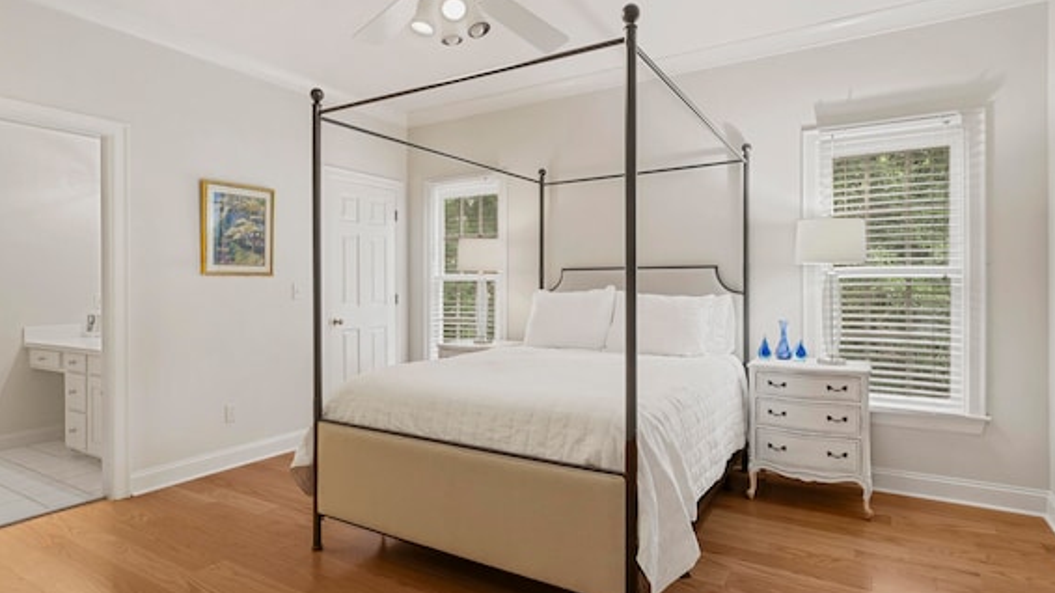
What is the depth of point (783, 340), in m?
3.463
